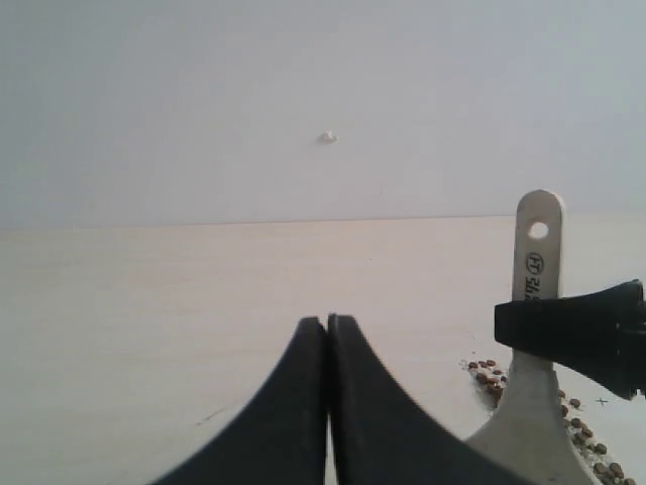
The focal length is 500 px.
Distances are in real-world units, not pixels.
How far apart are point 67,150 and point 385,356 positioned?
17.80 inches

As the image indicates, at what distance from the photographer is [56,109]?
1.928 ft

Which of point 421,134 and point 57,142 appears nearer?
point 57,142

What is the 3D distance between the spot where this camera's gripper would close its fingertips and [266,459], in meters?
0.06

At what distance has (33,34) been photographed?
0.55 meters

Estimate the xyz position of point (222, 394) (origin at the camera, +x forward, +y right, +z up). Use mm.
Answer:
(400, -79, -140)

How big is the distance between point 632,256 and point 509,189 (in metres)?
0.18

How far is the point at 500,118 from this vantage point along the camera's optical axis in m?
0.70

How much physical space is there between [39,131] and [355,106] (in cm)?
38.6

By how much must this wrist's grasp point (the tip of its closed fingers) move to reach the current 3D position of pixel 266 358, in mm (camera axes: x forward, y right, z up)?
(322, -50, -91)

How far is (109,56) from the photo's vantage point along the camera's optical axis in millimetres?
571

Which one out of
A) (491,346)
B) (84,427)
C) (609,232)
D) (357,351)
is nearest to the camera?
(357,351)

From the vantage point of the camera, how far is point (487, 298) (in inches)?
21.58

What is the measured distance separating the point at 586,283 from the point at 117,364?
514 millimetres

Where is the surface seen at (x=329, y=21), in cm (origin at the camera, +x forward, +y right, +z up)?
(59.8, 1.0, 23.7)

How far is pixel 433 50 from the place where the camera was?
0.64 metres

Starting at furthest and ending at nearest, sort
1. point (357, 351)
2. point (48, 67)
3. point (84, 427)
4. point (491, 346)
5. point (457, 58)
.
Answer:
point (457, 58)
point (48, 67)
point (491, 346)
point (84, 427)
point (357, 351)

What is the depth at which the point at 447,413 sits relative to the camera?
0.39m

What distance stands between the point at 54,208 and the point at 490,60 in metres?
0.60

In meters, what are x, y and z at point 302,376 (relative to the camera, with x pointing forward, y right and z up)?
(0.088, -0.003, -0.028)

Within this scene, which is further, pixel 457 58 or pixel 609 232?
pixel 609 232

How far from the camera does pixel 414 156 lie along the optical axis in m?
0.70

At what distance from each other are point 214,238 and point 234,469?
0.61 metres

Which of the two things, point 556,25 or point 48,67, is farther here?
point 556,25

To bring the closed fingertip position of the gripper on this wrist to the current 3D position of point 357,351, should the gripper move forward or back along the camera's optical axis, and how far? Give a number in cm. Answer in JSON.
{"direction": "back", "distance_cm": 2.3}

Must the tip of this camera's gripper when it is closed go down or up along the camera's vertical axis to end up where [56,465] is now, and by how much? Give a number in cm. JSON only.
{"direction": "down", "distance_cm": 13.2}

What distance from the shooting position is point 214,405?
39.0 centimetres
